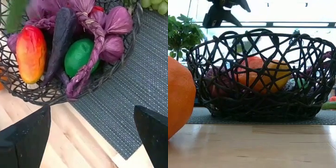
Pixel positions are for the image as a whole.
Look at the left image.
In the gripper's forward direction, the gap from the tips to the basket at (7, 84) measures 0.18 m.
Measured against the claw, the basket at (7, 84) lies left.
